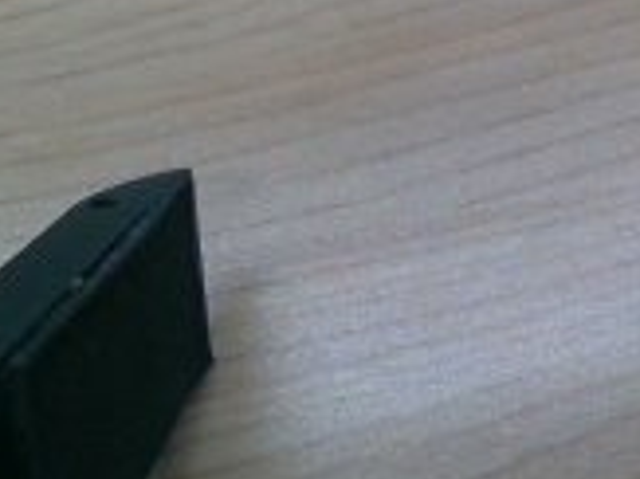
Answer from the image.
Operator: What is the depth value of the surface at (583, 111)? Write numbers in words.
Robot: Eleven centimetres
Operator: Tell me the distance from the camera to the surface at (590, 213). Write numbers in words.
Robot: Eleven centimetres
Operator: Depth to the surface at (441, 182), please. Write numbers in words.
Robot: Eleven centimetres
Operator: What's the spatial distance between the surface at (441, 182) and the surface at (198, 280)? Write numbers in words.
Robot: Four centimetres
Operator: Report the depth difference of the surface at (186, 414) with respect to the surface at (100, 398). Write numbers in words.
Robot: Three centimetres
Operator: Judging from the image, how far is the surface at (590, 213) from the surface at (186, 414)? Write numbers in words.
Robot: Five centimetres
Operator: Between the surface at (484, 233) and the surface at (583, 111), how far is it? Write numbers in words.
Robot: Two centimetres
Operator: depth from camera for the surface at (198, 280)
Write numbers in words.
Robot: Nine centimetres
